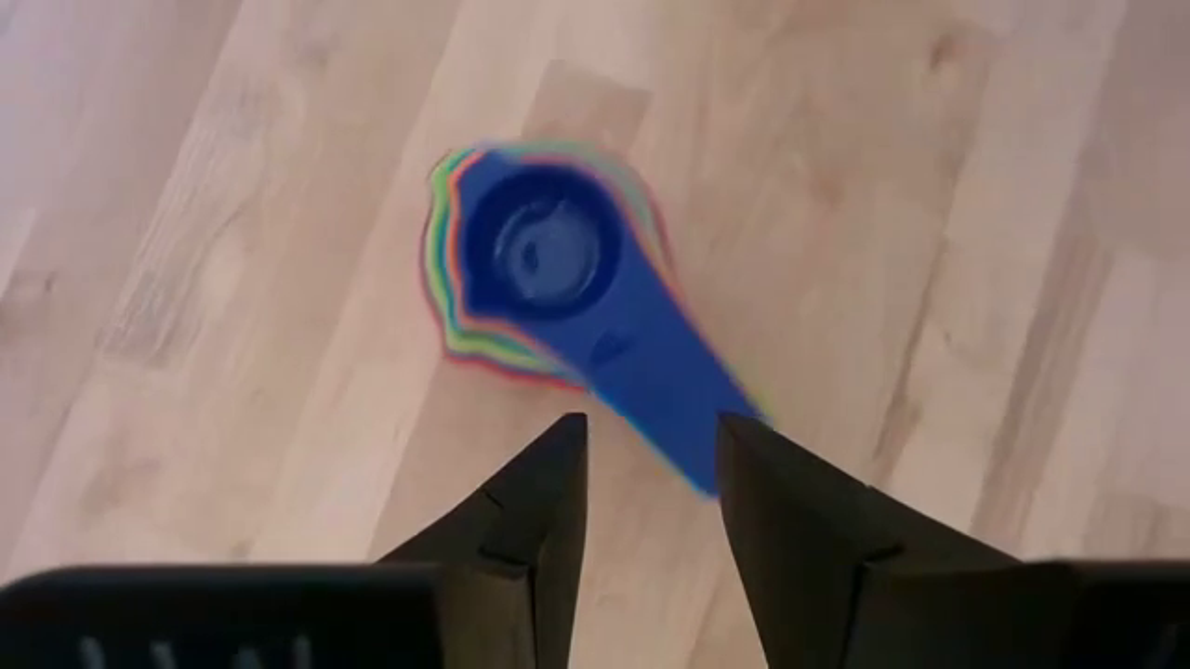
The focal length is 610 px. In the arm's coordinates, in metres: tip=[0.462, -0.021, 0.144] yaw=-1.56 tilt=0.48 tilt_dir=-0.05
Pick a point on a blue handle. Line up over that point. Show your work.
Blue handle: at (679, 389)
Spot straight below the gripper: (615, 430)
Error right in the picture ≈ 0.016 m
Error up in the picture ≈ 0.013 m
Picture right, in the arm's axes = (cos(yaw), sin(yaw)) = (cos(-1.56), sin(-1.56)) = (0.011, -1.000)
Picture up, in the arm's axes = (-sin(yaw), cos(yaw)) = (1.000, 0.011)
Move = error right · picture right + error up · picture up = 0.016 · (0.011, -1.000) + 0.013 · (1.000, 0.011) = (0.013, -0.016) m
Target = tip + move = (0.462, -0.021) + (0.013, -0.016) = (0.475, -0.037) m
Distance to move = √(0.013² + (-0.016)²) = 0.021 m
Already lined up (within 0.02 m)? 0.021 ≥ 0.02, so no
